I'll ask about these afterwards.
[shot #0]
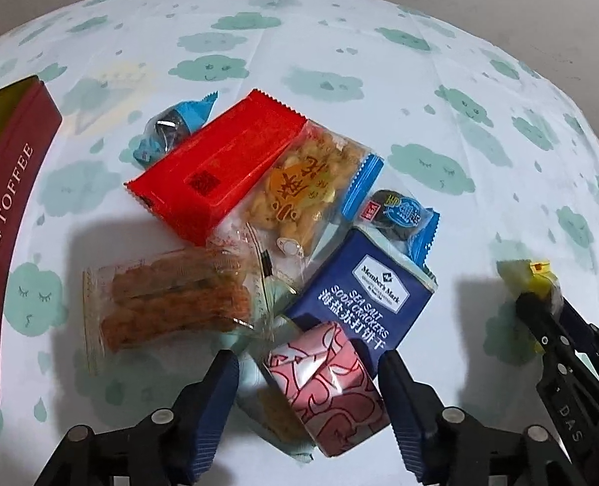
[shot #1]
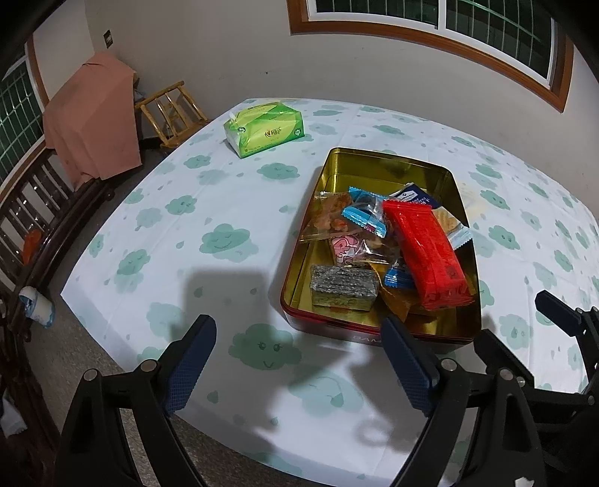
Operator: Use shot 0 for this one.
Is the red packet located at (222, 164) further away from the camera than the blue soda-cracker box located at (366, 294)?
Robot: Yes.
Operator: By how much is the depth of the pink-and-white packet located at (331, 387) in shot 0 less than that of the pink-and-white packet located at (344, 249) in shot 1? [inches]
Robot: 5.0 inches.
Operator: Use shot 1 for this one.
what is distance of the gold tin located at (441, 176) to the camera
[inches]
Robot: 10.4 inches.
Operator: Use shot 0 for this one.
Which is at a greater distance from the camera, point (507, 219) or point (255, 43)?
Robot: Point (255, 43).
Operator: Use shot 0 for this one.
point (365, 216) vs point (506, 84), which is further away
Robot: Point (506, 84).
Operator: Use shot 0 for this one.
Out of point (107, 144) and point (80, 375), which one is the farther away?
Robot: Point (107, 144).
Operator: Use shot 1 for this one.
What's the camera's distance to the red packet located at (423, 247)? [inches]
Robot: 6.6 inches.
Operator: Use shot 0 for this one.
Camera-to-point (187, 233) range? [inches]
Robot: 5.8 inches.
